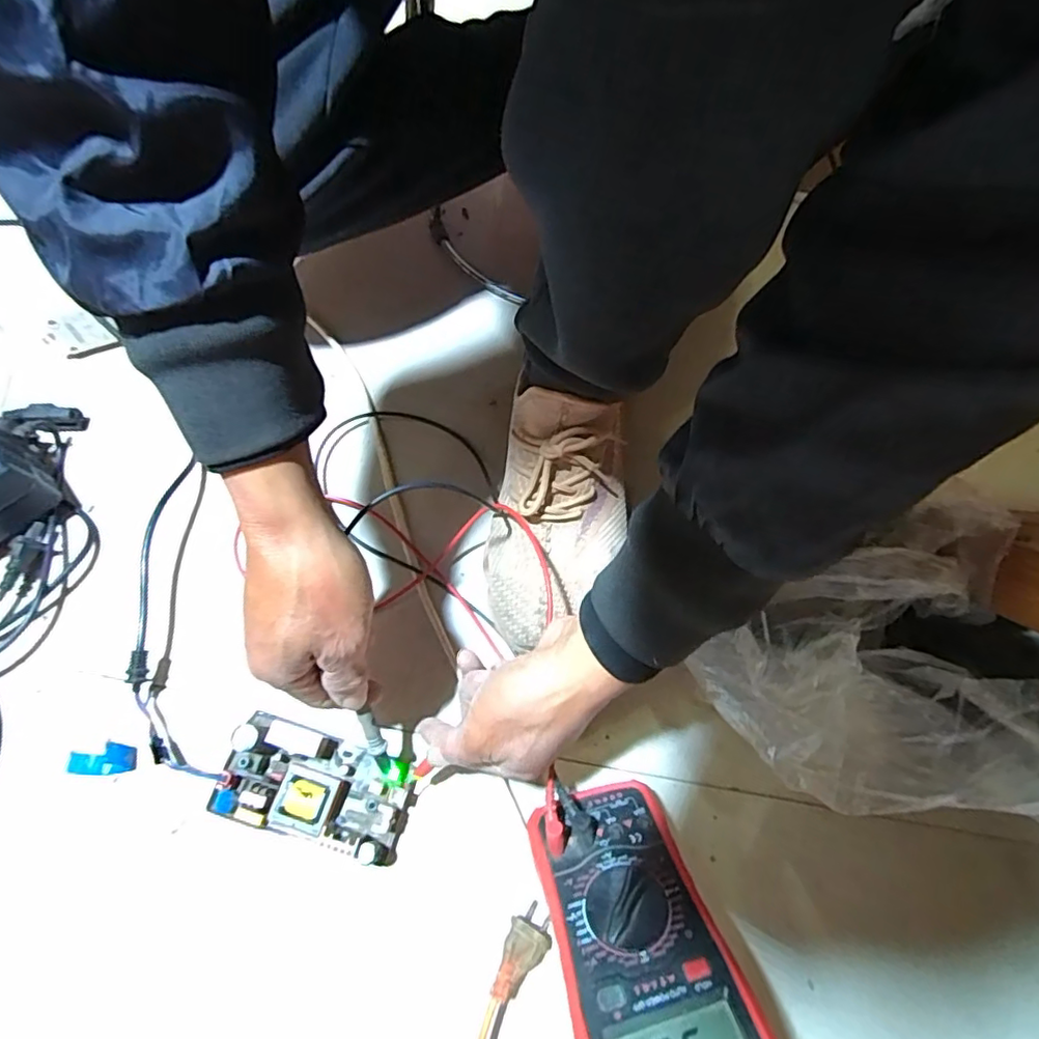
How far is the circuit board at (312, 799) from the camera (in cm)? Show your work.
Edge pixels: (232, 738), (415, 800)
True size ≈ 13.1 cm
Size in the image = √((415 - 232)² + (800 - 738)²) = 193 px
Focal length ≈ 590 px
Depth = focal length × true size / size in the image = 590 × 13.1 / 193 = 40.0 cm
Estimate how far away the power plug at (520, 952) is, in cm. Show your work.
Edge pixels: (538, 903), (504, 1004)
True size ≈ 6.6 cm
Size in the image = √((538 - 504)² + (1004 - 903)²) = 107 px
Depth = focal length × true size / size in the image = 590 × 6.6 / 107 = 36.4 cm
